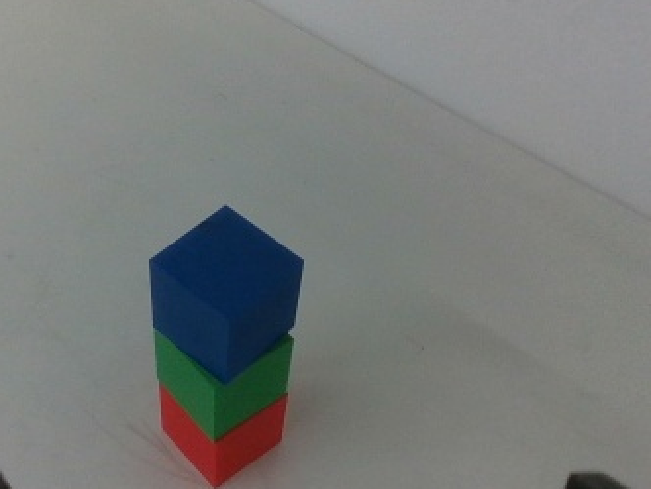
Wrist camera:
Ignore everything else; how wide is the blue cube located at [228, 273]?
about 2.7 in
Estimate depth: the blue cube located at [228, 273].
about 15.3 in
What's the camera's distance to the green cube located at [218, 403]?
about 16.9 in
